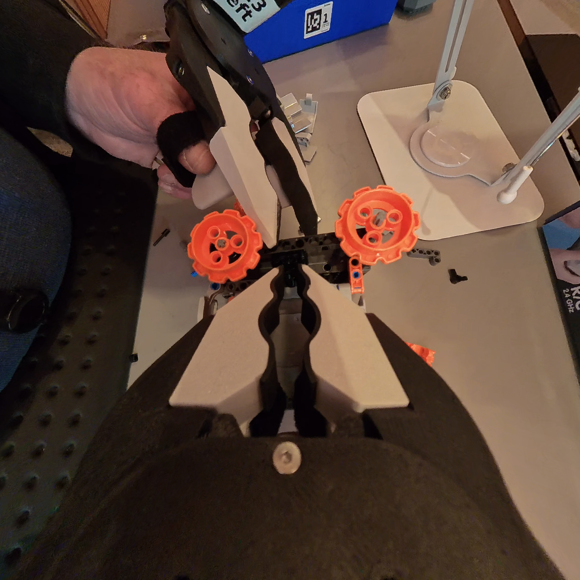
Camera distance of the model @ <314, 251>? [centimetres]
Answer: 14.0 centimetres
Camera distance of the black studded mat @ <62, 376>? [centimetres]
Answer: 20.8 centimetres
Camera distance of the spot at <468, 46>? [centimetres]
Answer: 35.9 centimetres
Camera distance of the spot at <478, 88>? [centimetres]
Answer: 33.4 centimetres
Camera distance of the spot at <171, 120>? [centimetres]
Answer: 14.4 centimetres
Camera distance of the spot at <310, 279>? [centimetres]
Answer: 11.6 centimetres
